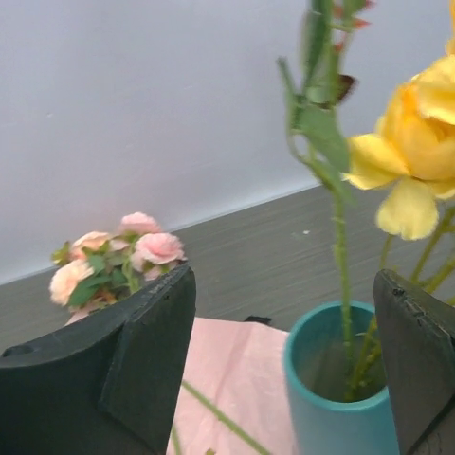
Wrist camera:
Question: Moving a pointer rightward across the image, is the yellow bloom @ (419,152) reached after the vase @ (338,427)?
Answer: yes

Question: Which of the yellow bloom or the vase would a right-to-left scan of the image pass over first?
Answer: the yellow bloom

